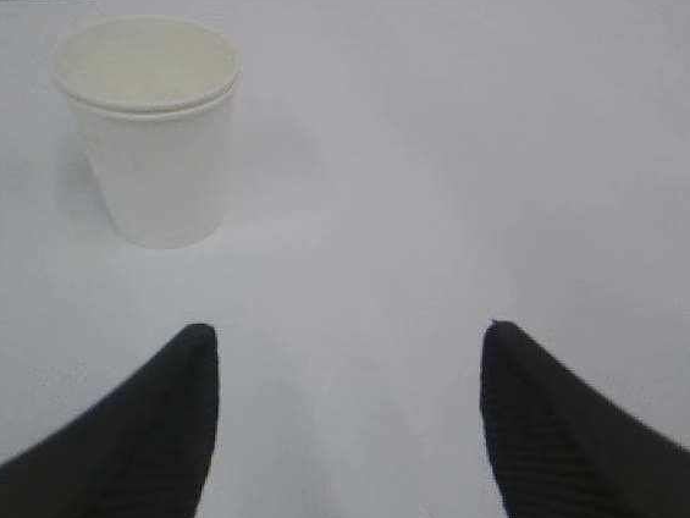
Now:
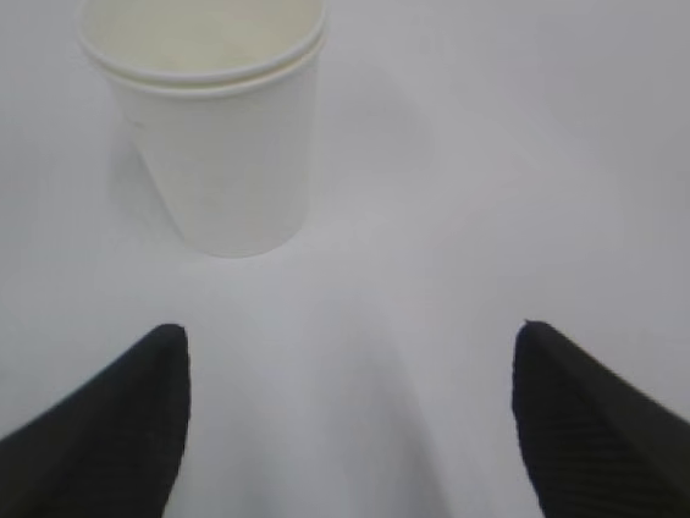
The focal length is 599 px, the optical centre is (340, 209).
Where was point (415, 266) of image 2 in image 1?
[306, 259]
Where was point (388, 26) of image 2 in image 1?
[299, 70]
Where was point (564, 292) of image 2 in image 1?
[415, 280]
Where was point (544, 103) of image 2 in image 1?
[416, 140]
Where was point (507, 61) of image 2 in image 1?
[392, 105]
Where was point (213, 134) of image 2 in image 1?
[151, 149]
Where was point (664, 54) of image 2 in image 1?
[512, 107]
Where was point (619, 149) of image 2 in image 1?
[468, 178]
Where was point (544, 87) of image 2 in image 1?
[418, 127]
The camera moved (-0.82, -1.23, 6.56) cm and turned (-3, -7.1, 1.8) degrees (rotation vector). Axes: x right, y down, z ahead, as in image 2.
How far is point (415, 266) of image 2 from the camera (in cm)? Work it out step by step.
Match in image 1: (306, 259)
Lens distortion: small
Without the rotation = (306, 259) rotated by (3, 7.1, -1.8) degrees = (381, 227)
Shift in y = 227 - 266 = -39 px
Pixels from centre = 227 - 209 = 18 px
Depth = (focal length · move down - pixels from centre · move ahead) / shift = (599 · (-1.23) - 18 · 6.56) / (-39) = (-736.77 - 118.08) / (-39) = -854.85 / (-39) = 21.9 cm
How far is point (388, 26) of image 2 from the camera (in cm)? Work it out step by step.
Match in image 1: (299, 70)
Lens distortion: small
Without the rotation = (299, 70) rotated by (3, 7.1, -1.8) degrees = (368, 37)
Shift in x = 368 - 388 = -20 px
Pixels from centre = 368 - 340 = 28 px
Depth = (focal length · move right - pixels from centre · move ahead) / shift = (599 · (-0.82) - 28 · 6.56) / (-20) = (-491.18 - 183.68) / (-20) = -674.86 / (-20) = 33.7 cm
